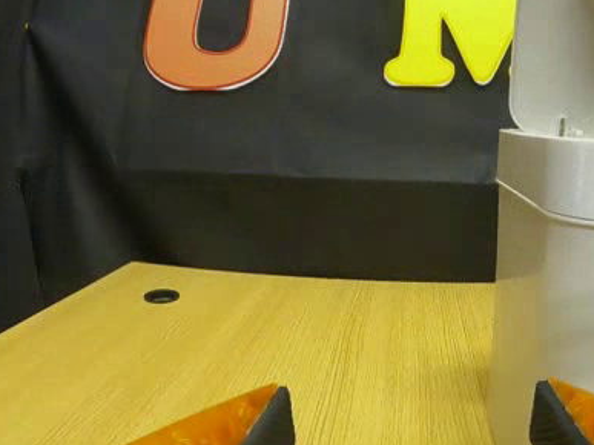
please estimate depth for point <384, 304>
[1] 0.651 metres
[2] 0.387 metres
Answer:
[1]
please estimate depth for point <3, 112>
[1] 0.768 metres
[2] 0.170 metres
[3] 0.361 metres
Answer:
[1]
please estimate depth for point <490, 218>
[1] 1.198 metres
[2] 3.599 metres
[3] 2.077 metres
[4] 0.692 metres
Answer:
[4]
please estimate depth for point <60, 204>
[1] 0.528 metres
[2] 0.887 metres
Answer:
[2]
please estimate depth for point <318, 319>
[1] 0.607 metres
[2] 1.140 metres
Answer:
[1]
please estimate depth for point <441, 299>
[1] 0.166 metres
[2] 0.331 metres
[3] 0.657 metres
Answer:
[3]
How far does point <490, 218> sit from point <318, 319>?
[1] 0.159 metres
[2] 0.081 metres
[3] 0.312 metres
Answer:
[3]
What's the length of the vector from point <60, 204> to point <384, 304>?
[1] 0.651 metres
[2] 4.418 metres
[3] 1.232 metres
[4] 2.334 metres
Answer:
[1]
